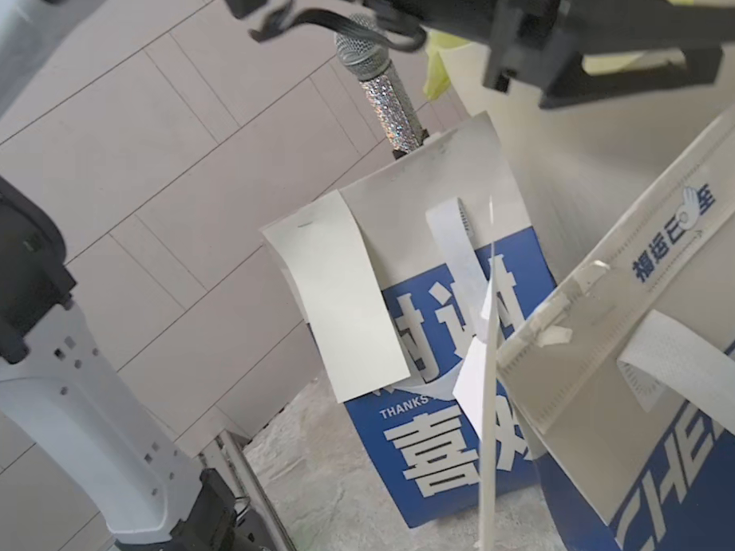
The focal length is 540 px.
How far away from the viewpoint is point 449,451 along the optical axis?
43.0 cm

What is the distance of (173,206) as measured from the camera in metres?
0.794

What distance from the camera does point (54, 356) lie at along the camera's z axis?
387 millimetres

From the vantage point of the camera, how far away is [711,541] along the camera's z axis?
218 mm

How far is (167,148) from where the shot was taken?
0.777 meters

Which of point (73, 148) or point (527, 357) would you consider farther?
point (73, 148)

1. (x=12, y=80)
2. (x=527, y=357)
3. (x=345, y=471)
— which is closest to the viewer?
(x=527, y=357)

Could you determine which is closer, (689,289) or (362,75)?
(689,289)

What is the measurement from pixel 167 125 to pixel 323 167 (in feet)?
0.681

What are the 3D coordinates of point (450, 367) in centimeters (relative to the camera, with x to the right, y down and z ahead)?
(6.7, 6.8, 41.3)

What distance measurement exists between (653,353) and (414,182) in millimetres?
234

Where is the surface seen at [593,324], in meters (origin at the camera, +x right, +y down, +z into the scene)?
(0.084, 0.018, 0.187)

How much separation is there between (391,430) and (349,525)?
175mm

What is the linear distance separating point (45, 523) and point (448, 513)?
2.010 ft

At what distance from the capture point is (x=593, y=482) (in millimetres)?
190

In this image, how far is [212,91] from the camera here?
78.2cm

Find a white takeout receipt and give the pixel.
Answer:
(485,459)

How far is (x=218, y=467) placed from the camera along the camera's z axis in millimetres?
797
